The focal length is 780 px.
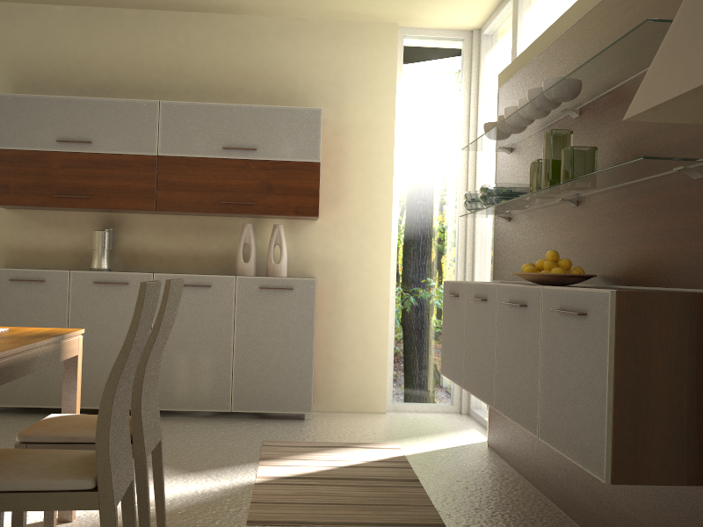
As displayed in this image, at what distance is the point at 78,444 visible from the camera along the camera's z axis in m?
2.67

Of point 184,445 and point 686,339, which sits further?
point 184,445

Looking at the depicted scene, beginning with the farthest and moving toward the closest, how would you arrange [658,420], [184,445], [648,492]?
[184,445] → [648,492] → [658,420]

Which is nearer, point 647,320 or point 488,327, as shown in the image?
point 647,320

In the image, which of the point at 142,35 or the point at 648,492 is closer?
the point at 648,492

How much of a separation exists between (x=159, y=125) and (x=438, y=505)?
3.32 meters

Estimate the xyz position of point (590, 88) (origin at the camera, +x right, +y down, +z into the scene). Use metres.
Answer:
(0.96, -0.70, 3.14)

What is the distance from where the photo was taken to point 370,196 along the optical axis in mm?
5956

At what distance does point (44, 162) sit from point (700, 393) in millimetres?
4583

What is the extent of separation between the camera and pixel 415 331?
20.0 feet

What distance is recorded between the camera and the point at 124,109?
5.47 metres

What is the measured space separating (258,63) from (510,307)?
3.38m

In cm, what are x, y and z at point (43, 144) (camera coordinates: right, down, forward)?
(-216, -84, 543)

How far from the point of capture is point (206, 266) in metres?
5.85

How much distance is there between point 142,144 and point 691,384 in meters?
4.20

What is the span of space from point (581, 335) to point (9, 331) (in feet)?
6.98

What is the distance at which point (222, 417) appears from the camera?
5555 millimetres

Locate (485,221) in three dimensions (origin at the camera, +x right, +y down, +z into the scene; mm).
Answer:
(993, -310, 5799)

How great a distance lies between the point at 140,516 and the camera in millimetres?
2702

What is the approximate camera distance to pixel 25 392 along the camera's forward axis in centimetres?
540

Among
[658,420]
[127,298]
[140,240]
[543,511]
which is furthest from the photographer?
[140,240]

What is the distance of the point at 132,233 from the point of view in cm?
581

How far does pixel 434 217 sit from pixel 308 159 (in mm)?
1164
